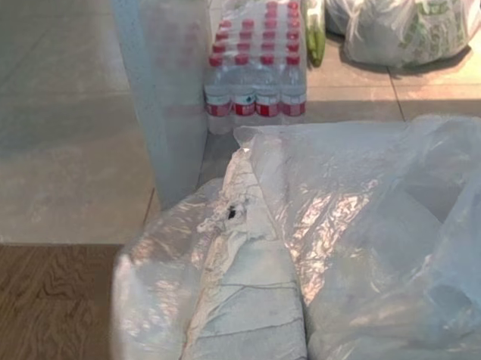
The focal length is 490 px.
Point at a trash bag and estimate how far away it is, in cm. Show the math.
Pixel: (416, 17)
Opposite edges: (349, 22), (480, 16)
Size in the image = sqrt((480 - 349)^2 + (22 - 16)^2) = 131 px
Actual size: about 39.4 cm
Depth = focal length * actual size / size in the image = 490 * 39.4 / 131 = 147.4 cm
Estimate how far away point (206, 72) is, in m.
1.210
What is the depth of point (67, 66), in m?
1.663
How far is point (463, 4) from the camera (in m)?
1.426
